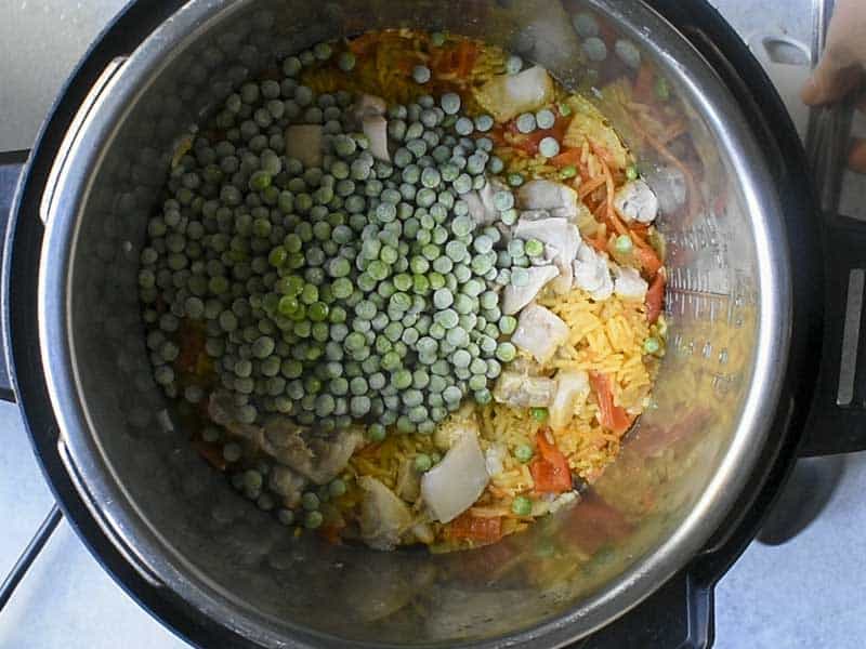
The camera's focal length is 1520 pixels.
### Tell me the distance between the camera and the white chicken piece at (456,479). I need it in inches. Spell it out.
Twenty-five inches.

### What's the spatial distance between the spot at (412,197) and the chicken chunk at (311,450), in inches? Spell it out.
Four inches.

### Taking 40 inches as the threshold, is the chicken chunk at (311,450) beyond it from the camera? (Y/N)
N.

### Along the viewing direction, how far away is the diced red pepper at (550,467), in inches? Spell it out.
Twenty-five inches.

### Say the depth of the spot at (412,197). I need it in inches. Spell it out.
Twenty-five inches.

### Could you estimate how far the spot at (187,436) is from the camera, in inches? Spell it out.
Twenty-five inches.

